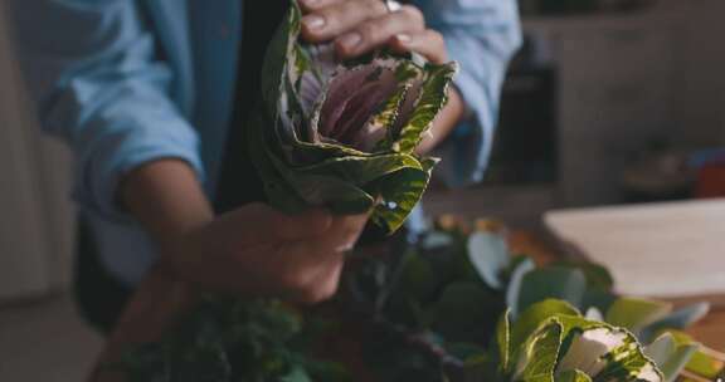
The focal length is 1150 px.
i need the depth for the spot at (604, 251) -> 50.0 inches.
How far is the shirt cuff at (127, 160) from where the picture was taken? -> 43.5 inches.
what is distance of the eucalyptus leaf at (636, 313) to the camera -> 34.4 inches.
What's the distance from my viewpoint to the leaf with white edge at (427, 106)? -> 28.3 inches.
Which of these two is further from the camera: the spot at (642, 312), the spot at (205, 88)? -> The spot at (205, 88).
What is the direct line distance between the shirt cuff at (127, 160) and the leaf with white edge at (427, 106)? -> 18.6 inches.
